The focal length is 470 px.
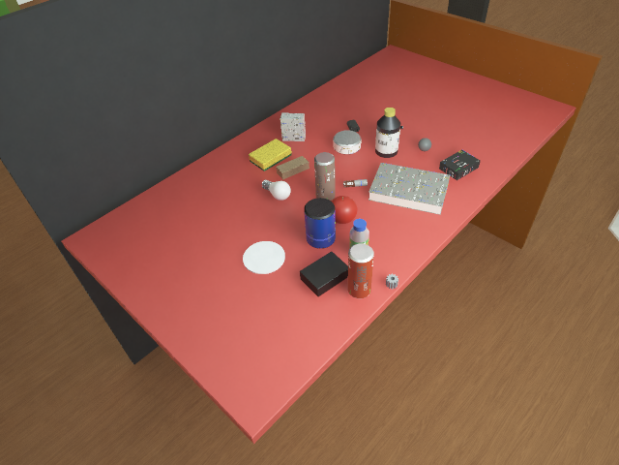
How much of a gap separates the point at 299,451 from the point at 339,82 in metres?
1.28

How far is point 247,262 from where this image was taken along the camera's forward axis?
1.16 metres

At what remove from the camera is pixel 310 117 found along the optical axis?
1586mm

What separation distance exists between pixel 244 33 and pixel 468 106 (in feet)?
2.52

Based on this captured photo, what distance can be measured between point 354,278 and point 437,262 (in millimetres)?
1099

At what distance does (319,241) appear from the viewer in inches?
45.47

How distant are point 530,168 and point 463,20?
59.5 cm

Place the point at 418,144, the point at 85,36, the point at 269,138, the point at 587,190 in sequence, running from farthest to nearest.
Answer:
the point at 587,190 > the point at 269,138 > the point at 418,144 > the point at 85,36

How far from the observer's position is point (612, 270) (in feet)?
6.37

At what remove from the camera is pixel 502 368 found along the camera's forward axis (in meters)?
1.67

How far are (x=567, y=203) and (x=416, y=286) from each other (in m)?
0.90

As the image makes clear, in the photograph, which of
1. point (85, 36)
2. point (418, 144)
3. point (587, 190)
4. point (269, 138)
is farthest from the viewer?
point (587, 190)

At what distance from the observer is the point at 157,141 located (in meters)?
1.35

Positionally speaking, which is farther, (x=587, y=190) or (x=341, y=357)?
(x=587, y=190)

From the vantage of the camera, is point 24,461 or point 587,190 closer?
point 24,461

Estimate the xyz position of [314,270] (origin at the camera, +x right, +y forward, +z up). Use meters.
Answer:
(0.012, 1.091, -0.088)

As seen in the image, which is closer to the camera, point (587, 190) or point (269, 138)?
point (269, 138)

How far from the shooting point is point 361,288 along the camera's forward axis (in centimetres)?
103.5

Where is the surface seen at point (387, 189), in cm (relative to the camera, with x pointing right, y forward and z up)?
(21.0, 127.4, 11.6)

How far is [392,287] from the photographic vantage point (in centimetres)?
107.6

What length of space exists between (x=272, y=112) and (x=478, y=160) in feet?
2.34

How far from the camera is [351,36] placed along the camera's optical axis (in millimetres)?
1770

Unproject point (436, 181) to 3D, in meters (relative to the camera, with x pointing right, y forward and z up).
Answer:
(0.346, 1.286, 0.138)
